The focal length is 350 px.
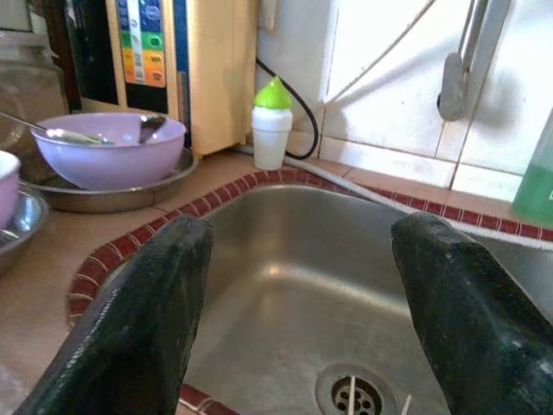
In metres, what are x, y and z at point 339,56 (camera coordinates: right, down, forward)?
(0.086, -0.201, 0.476)

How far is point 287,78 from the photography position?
0.516 m

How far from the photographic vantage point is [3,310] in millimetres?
205

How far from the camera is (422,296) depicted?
0.082 metres

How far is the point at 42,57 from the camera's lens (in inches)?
16.19

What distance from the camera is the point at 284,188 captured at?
453 millimetres

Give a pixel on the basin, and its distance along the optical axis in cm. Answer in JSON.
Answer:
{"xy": [294, 260], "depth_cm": 48.7}

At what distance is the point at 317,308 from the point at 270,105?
0.884ft

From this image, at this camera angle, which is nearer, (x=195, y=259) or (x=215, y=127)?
(x=195, y=259)

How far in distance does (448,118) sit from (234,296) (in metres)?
0.326

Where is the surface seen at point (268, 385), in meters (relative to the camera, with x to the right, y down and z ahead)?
(-0.009, 0.188, 0.358)

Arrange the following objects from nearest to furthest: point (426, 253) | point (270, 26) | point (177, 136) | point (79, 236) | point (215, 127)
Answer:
point (426, 253)
point (79, 236)
point (177, 136)
point (215, 127)
point (270, 26)

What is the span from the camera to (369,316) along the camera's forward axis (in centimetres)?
45.1

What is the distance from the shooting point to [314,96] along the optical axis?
1.667 ft

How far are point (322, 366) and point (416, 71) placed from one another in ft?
1.229

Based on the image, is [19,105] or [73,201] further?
[19,105]

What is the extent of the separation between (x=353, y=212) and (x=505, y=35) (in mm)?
261

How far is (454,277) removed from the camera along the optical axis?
6.9cm
